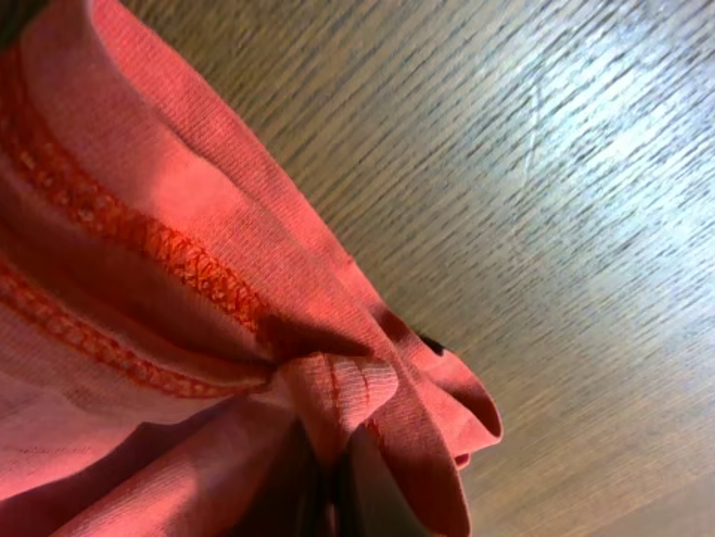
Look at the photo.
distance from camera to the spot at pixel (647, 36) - 9 cm
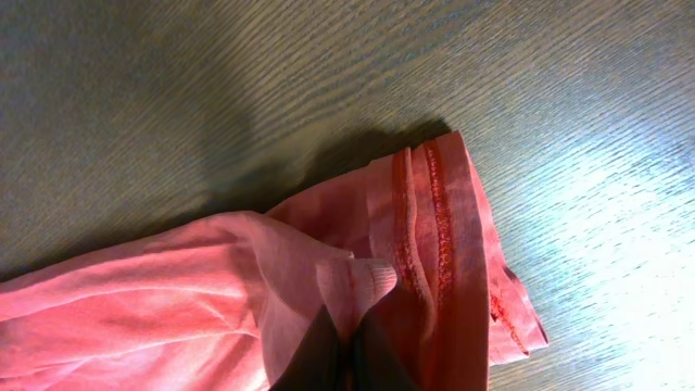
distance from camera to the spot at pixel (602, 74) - 16 cm
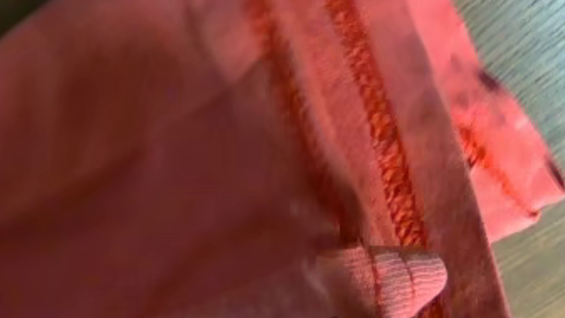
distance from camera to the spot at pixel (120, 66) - 16 cm
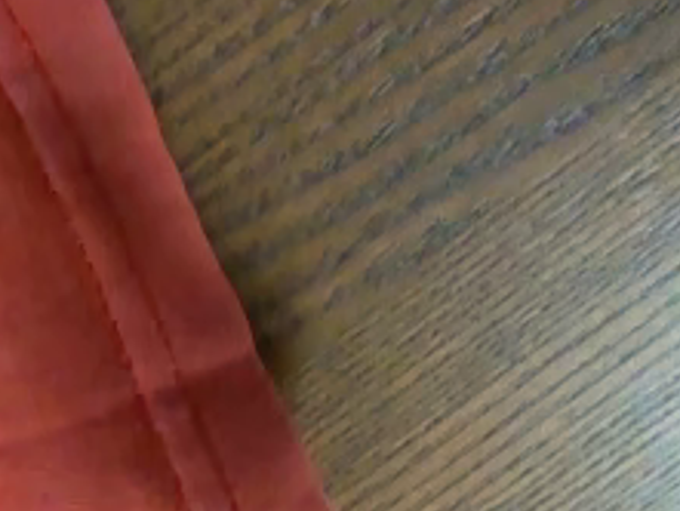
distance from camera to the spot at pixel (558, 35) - 14 cm
